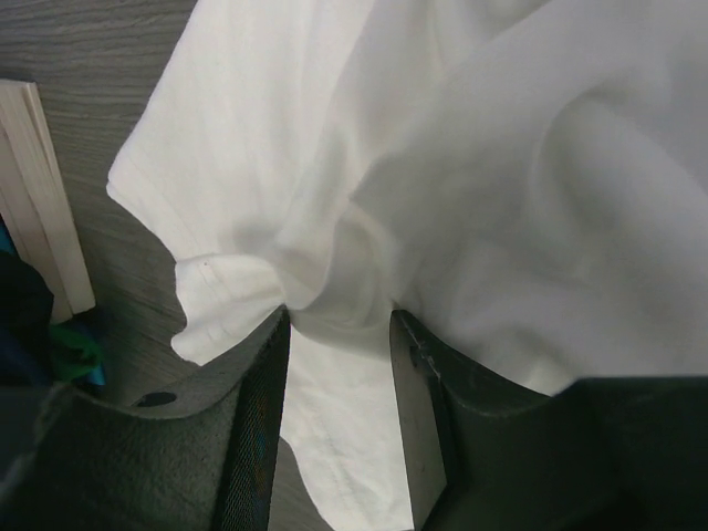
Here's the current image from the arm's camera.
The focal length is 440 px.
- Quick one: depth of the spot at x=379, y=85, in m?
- 0.115 m or so.
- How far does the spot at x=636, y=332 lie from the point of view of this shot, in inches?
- Estimated at 4.1 in.
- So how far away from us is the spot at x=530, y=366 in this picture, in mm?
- Somewhere near 121 mm.
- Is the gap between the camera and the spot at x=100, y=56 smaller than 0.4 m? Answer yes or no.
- yes
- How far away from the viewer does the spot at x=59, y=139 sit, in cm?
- About 24.6 cm from the camera.
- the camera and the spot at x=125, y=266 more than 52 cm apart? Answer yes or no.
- no
